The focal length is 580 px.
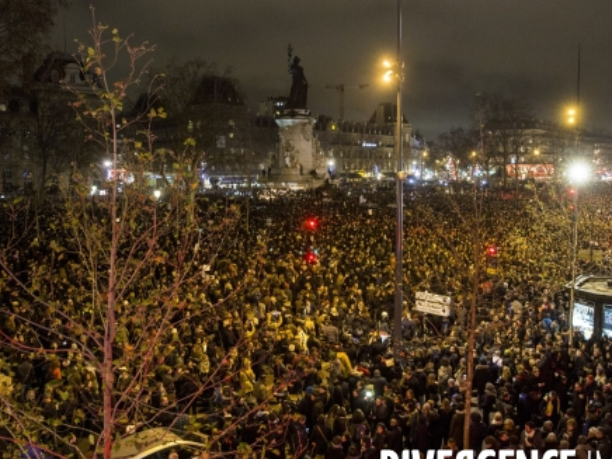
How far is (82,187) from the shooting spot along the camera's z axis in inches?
233

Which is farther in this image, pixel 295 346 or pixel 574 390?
pixel 295 346

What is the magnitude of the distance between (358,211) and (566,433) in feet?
89.7

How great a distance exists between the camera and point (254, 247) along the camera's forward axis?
829 inches

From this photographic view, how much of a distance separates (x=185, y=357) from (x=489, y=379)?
20.4 ft

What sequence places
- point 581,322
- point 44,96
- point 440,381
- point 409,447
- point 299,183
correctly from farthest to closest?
point 299,183
point 44,96
point 581,322
point 440,381
point 409,447

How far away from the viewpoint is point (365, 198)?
4819 cm

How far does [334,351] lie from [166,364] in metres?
3.94

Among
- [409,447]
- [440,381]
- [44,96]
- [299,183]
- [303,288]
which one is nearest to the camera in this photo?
[409,447]

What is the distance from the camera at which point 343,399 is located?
11.1m

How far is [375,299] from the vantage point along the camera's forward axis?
1794cm

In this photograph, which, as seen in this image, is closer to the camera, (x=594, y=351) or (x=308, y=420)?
(x=308, y=420)

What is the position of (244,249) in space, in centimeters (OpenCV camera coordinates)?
(-232, 74, 2243)

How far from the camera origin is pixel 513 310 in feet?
54.8

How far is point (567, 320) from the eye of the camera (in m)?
16.0

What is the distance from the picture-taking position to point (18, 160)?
64.8m

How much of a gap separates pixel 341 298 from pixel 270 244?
7157 millimetres

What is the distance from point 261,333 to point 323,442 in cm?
444

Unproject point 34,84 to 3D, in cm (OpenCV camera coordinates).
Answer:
(-1212, -646, 2632)

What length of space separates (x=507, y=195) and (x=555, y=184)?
7.14 meters

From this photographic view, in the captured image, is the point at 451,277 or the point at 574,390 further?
the point at 451,277

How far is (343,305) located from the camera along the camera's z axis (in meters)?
16.6

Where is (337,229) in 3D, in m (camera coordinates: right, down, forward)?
(1.53, 0.00, 28.04)
